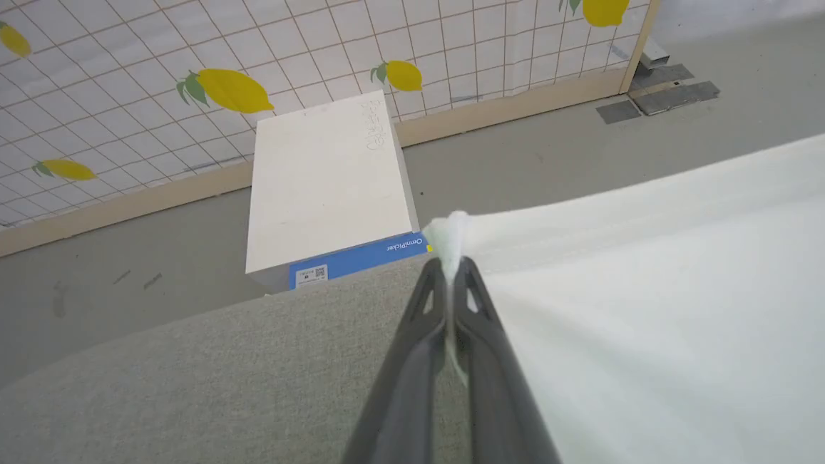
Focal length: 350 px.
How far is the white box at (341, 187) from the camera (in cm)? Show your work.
True size ≈ 22.2 cm
Opposite edges: (250, 210), (405, 171)
Size in pixels = √((405 - 250)² + (210 - 171)²) = 160 px
Depth = focal length × true size / size in pixels = 350 × 22.2 / 160 = 48.6 cm
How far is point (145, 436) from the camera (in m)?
0.154
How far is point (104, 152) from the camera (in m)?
0.551
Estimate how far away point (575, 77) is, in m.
0.621
